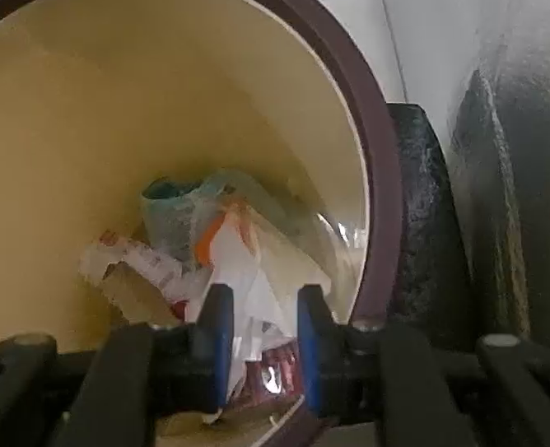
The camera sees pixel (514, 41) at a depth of 265 mm.
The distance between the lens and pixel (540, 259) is 273 mm.
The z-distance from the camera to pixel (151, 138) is 389 mm.
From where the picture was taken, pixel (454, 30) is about 396 mm away.
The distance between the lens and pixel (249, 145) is 404 mm.
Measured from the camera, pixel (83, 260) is 423 mm away.
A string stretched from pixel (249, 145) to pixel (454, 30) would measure 162 mm.
